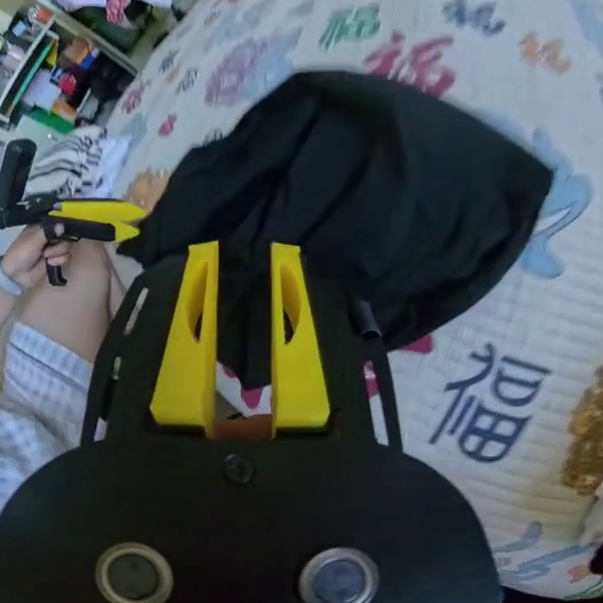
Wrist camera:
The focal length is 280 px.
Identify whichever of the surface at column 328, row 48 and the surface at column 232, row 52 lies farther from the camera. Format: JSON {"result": "surface at column 232, row 52"}
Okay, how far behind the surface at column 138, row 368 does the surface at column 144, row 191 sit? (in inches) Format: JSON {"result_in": 14.5}
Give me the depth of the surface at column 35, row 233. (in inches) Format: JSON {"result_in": 9.8}
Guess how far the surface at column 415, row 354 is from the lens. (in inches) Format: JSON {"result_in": 9.5}
